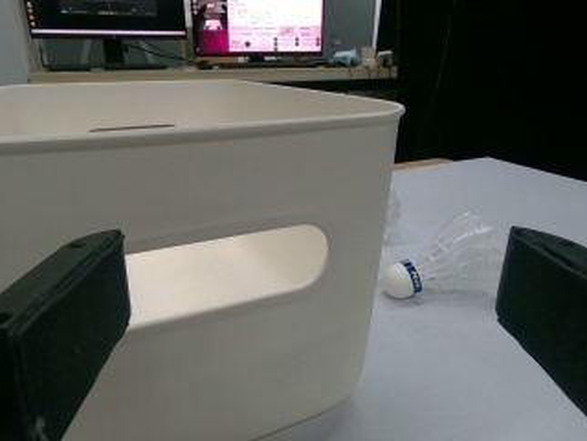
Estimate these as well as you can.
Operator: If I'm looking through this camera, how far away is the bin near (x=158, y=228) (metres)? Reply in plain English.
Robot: Seen from the camera, the bin near (x=158, y=228) lies at a depth of 0.119 metres.
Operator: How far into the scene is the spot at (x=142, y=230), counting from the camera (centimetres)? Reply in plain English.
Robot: The camera sees the spot at (x=142, y=230) at a depth of 11.8 centimetres.
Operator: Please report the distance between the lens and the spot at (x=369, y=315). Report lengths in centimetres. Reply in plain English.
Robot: The camera sees the spot at (x=369, y=315) at a depth of 19.3 centimetres.
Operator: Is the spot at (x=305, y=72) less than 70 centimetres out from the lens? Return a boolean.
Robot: false
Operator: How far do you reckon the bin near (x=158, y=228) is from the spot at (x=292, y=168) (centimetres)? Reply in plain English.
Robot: Straight-line distance, the bin near (x=158, y=228) to the spot at (x=292, y=168): 4.8 centimetres.
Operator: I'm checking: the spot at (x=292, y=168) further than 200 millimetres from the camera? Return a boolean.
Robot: false
